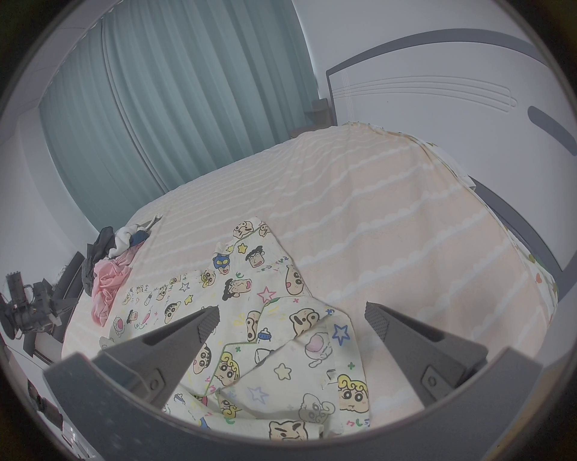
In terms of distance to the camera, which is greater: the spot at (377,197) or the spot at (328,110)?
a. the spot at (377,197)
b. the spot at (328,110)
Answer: b
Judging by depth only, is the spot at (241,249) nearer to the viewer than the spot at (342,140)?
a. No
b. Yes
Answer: b
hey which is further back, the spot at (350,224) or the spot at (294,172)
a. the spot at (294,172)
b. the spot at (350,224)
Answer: a
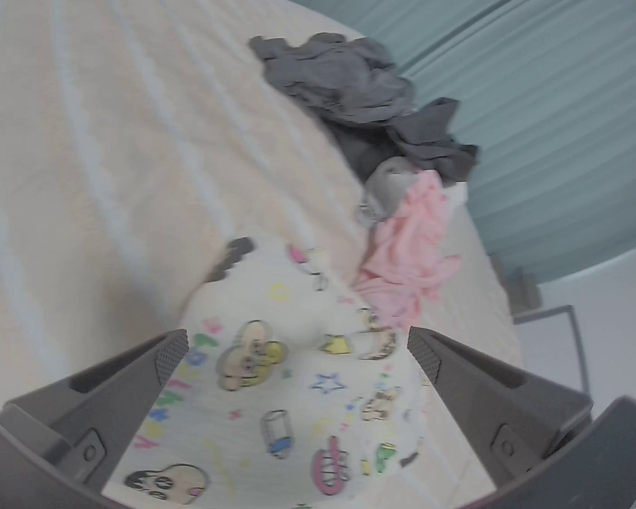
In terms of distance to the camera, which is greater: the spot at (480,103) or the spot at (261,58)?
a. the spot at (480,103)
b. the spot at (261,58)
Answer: a
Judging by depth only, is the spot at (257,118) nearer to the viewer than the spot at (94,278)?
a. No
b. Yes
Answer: a
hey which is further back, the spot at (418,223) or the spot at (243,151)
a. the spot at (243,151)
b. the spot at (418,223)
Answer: b
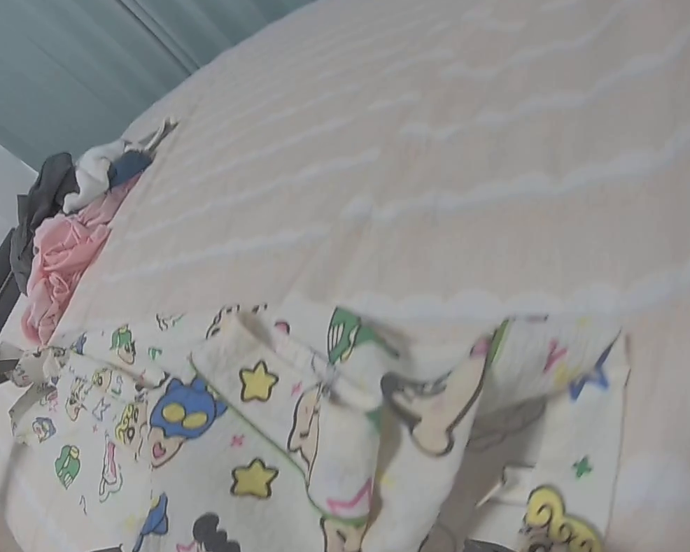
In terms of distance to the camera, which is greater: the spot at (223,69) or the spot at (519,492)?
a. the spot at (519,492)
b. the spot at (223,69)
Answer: b
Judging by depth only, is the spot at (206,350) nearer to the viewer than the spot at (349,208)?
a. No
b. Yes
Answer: b
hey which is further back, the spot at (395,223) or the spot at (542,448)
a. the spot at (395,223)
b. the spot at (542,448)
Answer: a
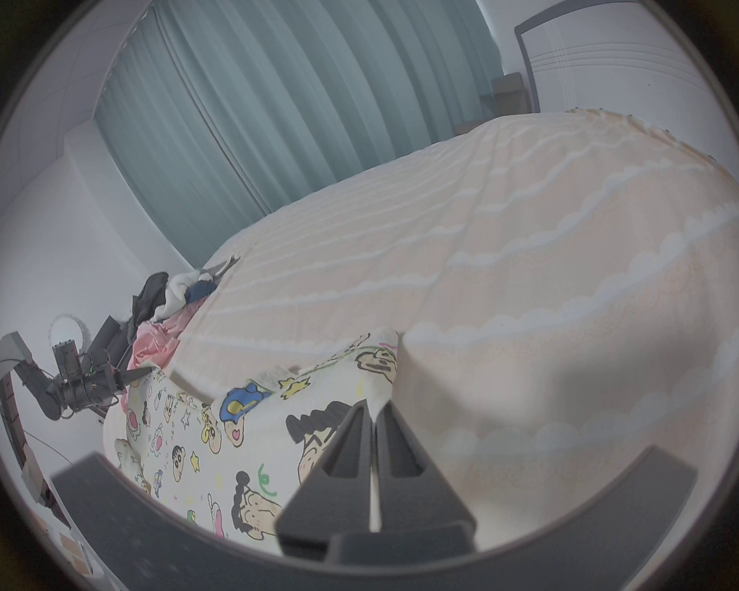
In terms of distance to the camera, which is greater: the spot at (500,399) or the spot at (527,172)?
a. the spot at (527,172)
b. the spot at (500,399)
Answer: a
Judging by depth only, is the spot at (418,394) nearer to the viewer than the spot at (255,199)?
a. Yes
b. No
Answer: a
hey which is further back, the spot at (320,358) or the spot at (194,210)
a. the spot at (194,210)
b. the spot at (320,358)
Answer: a
